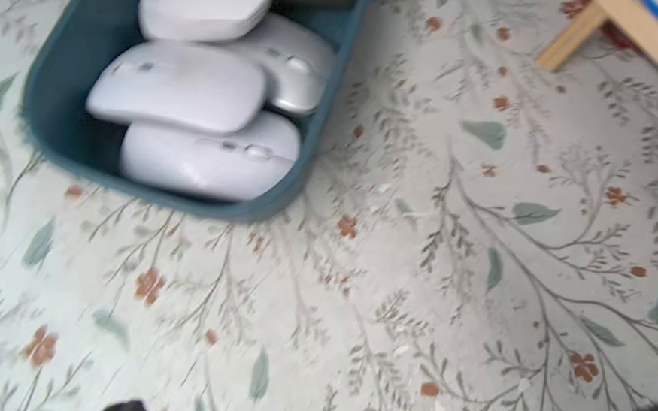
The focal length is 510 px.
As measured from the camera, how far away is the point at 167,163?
0.320 meters

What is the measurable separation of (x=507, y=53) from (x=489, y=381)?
21.1cm

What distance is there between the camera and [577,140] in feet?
1.090

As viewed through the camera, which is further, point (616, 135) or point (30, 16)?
point (30, 16)

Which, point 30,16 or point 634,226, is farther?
point 30,16

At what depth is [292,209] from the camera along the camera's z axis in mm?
333

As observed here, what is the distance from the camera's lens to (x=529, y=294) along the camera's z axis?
12.18 inches

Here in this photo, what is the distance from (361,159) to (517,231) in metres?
0.112

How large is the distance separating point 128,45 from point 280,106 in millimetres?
114

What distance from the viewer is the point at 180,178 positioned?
320mm

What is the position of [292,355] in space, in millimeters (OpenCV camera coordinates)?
(-19, 79, 311)

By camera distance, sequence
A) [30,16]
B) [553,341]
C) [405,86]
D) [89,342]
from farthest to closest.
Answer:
[30,16] > [405,86] > [89,342] > [553,341]

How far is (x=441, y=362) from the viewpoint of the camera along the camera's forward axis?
30.3 centimetres

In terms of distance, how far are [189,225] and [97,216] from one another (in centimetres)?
5.7

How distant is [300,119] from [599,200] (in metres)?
0.209

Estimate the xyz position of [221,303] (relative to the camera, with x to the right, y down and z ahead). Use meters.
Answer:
(-0.062, 0.052, 0.322)

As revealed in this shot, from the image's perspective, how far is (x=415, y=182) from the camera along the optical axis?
0.333 metres

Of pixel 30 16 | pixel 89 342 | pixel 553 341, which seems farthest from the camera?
pixel 30 16

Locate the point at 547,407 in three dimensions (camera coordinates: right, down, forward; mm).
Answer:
(128, 108, 292)

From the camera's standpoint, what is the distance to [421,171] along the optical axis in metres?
0.335

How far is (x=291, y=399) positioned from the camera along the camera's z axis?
1.000 ft

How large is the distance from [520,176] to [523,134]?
0.099 ft

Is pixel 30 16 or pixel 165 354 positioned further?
pixel 30 16
